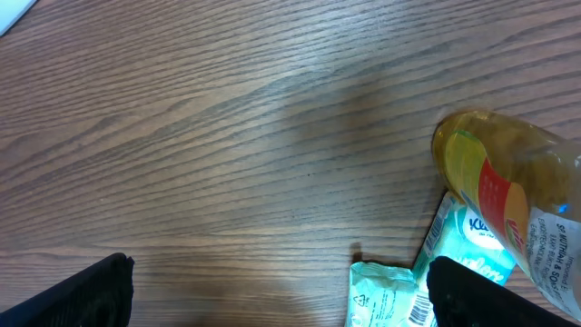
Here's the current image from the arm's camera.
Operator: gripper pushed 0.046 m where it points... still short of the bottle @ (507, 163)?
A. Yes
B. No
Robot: B.
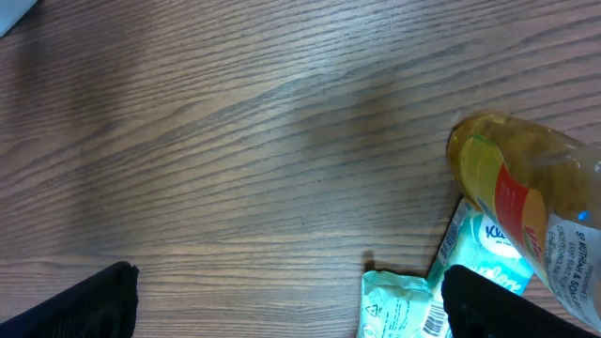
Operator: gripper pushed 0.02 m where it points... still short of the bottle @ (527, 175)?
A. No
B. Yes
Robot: B.
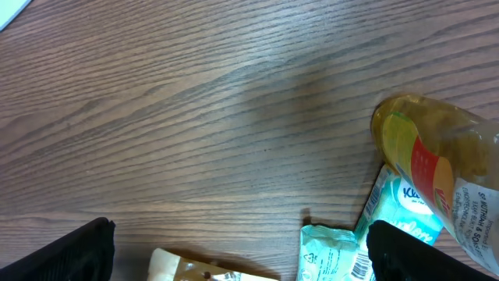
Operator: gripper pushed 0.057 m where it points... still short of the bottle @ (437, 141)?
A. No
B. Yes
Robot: A.
